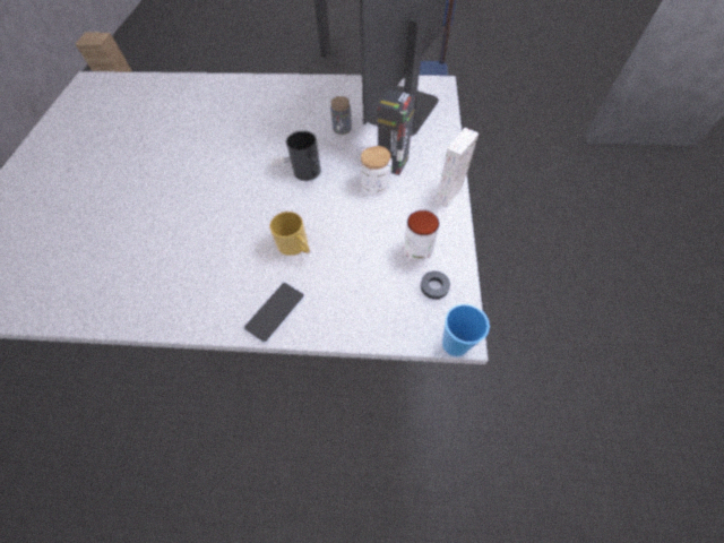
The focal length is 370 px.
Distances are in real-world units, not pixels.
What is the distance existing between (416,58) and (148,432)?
64.46 inches

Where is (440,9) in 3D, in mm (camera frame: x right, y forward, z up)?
(239, 1116, 795)

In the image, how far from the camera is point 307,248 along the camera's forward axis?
0.859 metres

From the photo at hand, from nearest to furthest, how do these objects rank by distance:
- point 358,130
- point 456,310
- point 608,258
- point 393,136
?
1. point 456,310
2. point 393,136
3. point 358,130
4. point 608,258

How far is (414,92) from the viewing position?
1127 millimetres

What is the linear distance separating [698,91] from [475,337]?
2.214 meters

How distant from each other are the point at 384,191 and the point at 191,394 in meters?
1.177

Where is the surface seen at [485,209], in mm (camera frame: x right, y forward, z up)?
(671, 1992, 334)

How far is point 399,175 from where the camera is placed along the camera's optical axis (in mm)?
1046

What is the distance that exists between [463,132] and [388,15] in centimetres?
31.6

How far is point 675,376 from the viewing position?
150.9 cm

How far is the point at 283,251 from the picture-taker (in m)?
0.902

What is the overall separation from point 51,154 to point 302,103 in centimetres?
78.9

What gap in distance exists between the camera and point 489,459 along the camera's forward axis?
1369 mm

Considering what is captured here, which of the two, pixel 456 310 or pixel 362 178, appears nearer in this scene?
pixel 456 310

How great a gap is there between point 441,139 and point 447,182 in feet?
0.914

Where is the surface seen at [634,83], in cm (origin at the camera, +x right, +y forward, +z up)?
(141.2, 190.8, 97.7)

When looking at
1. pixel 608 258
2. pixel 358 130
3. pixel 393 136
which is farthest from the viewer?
pixel 608 258

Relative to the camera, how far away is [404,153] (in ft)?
3.293

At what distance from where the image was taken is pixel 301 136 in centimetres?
100.7

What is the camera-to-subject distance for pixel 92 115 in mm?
1225

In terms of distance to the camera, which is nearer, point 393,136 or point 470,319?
point 470,319
